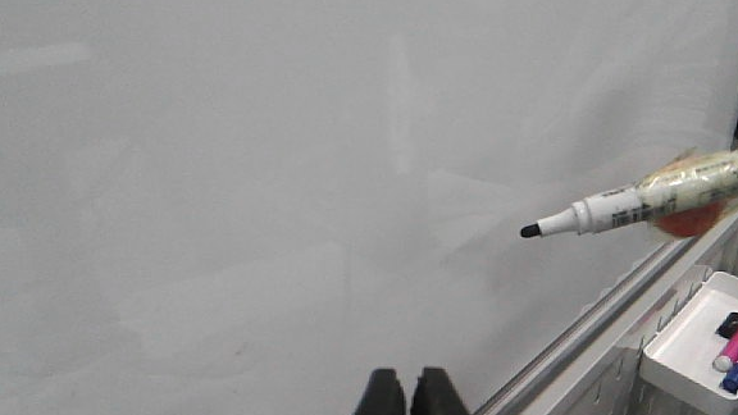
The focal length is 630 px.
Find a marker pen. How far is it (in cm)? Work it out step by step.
Pixel: (705, 179)
Endpoints: (663, 168), (674, 212)
Size in pixels = √((674 - 663)² + (212 - 168)²) = 45 px
True size ≈ 1.8 cm
Depth = focal length × true size / size in pixels = 630 × 1.8 / 45 = 25.2 cm
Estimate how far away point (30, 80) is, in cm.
13.9
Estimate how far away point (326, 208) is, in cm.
21.4
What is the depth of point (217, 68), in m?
0.17
